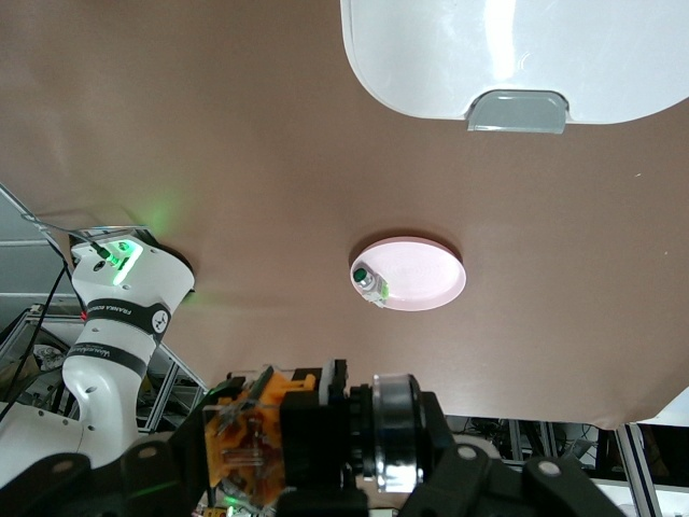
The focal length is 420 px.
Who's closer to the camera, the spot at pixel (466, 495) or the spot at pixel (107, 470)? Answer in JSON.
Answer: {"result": "spot at pixel (466, 495)"}
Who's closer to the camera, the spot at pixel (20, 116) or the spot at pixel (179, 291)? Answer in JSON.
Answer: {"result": "spot at pixel (20, 116)"}
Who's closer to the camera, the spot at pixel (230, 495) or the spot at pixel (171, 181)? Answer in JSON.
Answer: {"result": "spot at pixel (230, 495)"}
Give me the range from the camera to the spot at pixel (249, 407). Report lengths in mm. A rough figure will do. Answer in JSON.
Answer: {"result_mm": 122}
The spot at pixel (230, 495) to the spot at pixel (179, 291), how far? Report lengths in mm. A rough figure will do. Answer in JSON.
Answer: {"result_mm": 676}
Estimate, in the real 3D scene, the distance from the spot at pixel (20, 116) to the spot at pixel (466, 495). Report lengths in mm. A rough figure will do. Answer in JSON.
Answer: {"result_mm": 672}
